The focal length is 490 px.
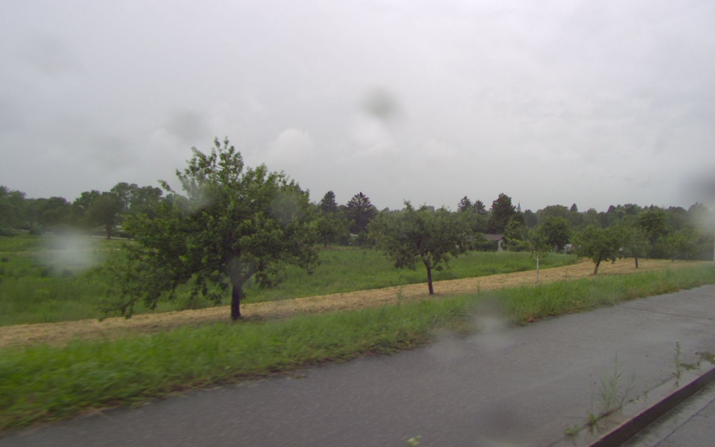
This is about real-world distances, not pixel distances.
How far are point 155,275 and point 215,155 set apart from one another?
4.38 meters

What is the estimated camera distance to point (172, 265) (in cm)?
1619

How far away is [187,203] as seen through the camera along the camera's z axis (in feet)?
51.4

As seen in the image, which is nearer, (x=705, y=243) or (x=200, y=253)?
(x=200, y=253)

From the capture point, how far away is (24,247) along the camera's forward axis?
3085 inches

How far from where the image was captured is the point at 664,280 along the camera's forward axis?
38.6ft

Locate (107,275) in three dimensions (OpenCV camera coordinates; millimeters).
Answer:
(-9027, 1802, 17620)

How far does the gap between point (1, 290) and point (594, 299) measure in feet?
94.9

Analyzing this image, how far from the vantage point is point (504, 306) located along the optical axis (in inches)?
287

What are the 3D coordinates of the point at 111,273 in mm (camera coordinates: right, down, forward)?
(-8897, 1733, 17639)

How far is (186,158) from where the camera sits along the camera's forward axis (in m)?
18.2

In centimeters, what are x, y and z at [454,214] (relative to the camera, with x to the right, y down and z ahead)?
(477, -45, 2425)

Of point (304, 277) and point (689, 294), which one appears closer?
point (689, 294)

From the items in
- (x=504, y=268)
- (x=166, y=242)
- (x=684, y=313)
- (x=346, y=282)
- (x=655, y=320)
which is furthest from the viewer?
(x=504, y=268)

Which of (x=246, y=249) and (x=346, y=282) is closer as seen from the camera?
(x=246, y=249)

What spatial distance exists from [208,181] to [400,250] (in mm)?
11288

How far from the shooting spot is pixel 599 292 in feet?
30.0

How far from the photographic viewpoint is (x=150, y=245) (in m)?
16.6

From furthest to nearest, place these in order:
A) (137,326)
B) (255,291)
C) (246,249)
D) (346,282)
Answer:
(346,282)
(255,291)
(137,326)
(246,249)

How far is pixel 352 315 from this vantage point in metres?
19.0

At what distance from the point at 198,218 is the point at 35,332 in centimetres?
847

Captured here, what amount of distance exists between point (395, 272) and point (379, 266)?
3.01 m

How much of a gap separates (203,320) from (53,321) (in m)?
9.51
